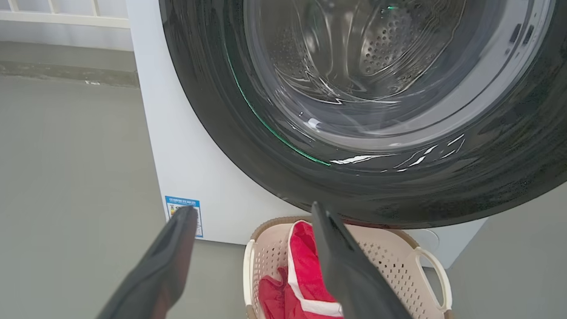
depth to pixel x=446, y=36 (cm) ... 40.5
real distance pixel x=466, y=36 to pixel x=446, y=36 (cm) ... 2.5
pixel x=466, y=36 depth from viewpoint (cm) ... 40.2
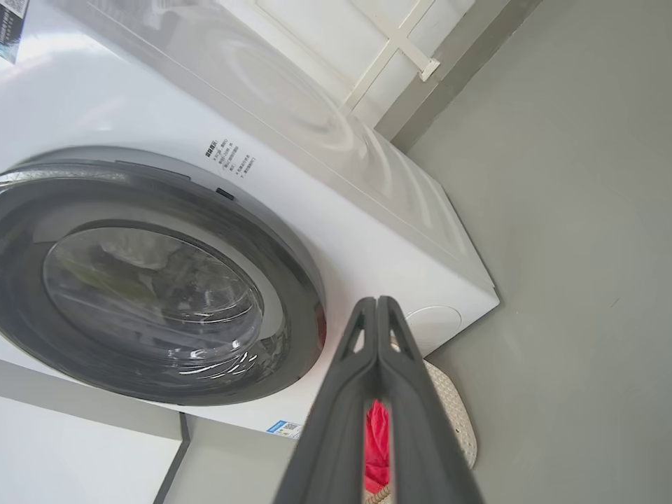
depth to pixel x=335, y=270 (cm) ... 49.5
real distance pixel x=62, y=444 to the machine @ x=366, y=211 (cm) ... 224.3
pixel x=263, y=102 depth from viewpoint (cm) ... 47.3
